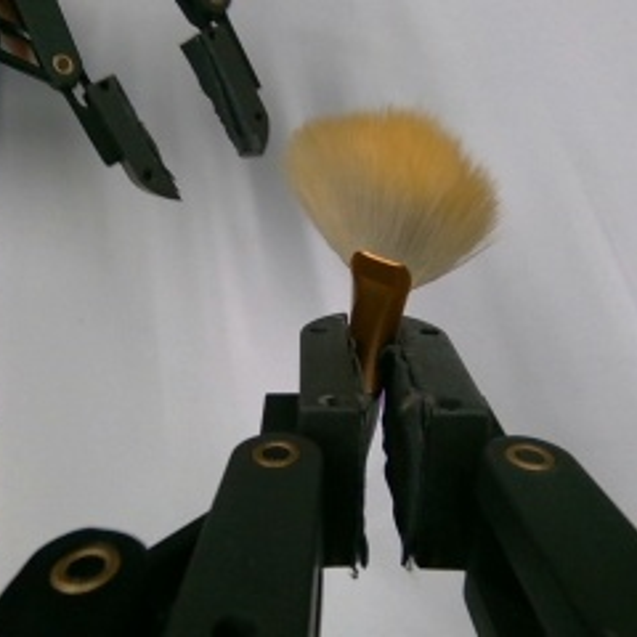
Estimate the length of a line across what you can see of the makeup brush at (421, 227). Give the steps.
True size ≈ 2.9 cm
Edges: (342, 257), (494, 201)
Size in pixels = √((494 - 342)² + (257 - 201)²) = 162 px
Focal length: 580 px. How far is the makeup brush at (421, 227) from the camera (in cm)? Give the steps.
Distance from the camera = focal length × true size / size in pixels = 580 × 2.9 / 162 = 10.4 cm
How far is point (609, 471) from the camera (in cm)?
21.6
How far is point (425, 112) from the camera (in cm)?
28.7
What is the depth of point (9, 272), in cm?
27.5
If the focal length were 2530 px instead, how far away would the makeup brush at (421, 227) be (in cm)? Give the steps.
Distance from the camera = focal length × true size / size in pixels = 2530 × 2.9 / 162 = 45.3 cm
